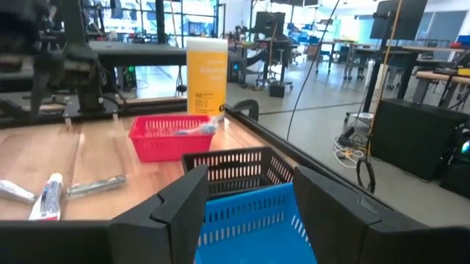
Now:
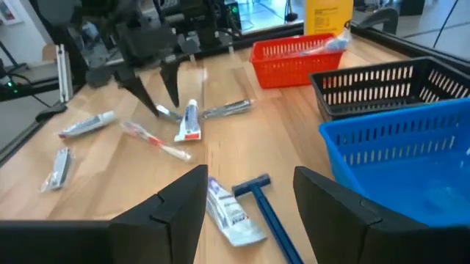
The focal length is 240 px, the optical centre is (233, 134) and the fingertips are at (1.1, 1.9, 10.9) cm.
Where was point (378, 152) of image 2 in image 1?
[232, 228]
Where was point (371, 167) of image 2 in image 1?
[225, 243]
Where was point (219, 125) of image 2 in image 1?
[86, 204]
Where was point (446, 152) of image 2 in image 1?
[279, 224]
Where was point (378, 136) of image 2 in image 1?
[230, 215]
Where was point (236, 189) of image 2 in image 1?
out of view
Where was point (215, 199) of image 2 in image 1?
out of view
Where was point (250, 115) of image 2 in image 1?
[124, 192]
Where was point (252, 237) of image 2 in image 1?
out of view
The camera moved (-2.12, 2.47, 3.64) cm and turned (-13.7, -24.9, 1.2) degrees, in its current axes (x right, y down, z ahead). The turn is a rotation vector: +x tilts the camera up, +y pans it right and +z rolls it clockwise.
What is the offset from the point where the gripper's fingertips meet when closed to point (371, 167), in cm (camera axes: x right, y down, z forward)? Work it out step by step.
Same point in image 1: (225, 243)
Lens distortion: small, but the point shifts too little to triangulate reliably
Estimated depth ≈ 23.8 cm
Right of the camera ≈ 13.9 cm
Down from the camera ≈ 3.4 cm
From the fingertips = (right, down, depth) - fingertips = (13.9, 3.4, 23.8) - (1.1, 1.9, 10.9) = (12.8, 1.5, 12.9) cm
Between the fingers? no
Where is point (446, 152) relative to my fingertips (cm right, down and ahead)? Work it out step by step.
Same point in image 1: (279, 224)
Lens distortion: too large to triangulate
Estimated depth ≈ 23.2 cm
Right of the camera ≈ 21.0 cm
Down from the camera ≈ 1.8 cm
From the fingertips = (right, down, depth) - fingertips = (21.0, 1.8, 23.2) - (1.1, 1.9, 10.9) = (19.9, -0.1, 12.3) cm
Between the fingers? no
